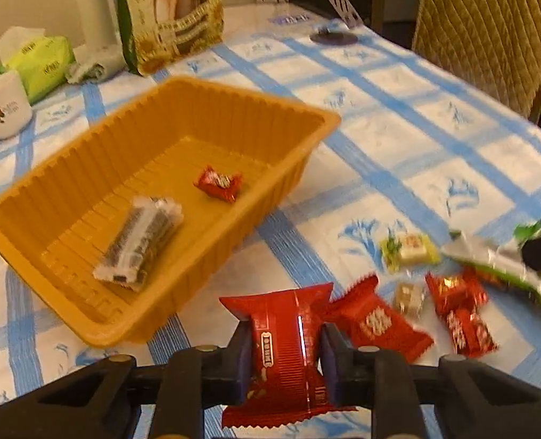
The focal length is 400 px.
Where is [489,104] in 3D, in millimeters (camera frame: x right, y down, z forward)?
(307, -167, 486)

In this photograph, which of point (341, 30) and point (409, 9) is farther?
point (409, 9)

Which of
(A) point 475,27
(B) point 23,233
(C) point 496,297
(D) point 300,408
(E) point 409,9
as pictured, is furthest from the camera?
(E) point 409,9

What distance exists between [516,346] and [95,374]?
27.4cm

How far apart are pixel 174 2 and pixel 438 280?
561 millimetres

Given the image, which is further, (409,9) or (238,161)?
(409,9)

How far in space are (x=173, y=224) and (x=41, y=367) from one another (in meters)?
0.162

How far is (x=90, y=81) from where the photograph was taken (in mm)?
605

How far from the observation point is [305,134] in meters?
0.360

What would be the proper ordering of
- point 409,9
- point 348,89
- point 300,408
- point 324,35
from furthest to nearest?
point 409,9 → point 324,35 → point 348,89 → point 300,408

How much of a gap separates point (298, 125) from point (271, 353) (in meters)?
0.263

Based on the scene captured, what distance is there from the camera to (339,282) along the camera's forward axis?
0.292 meters

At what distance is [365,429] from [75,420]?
0.198m

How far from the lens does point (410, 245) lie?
0.981ft

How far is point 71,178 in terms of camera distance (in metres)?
0.346

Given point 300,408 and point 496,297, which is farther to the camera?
point 496,297

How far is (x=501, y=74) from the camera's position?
31.96 inches

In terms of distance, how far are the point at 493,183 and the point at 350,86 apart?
246 mm

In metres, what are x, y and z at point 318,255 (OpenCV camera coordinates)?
(0.038, 0.028, 0.311)

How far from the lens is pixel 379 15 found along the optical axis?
2.688 meters

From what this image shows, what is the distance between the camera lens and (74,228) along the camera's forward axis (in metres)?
0.353

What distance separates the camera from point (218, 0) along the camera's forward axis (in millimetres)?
622

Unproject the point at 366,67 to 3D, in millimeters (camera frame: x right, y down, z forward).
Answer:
(145, -235, 568)
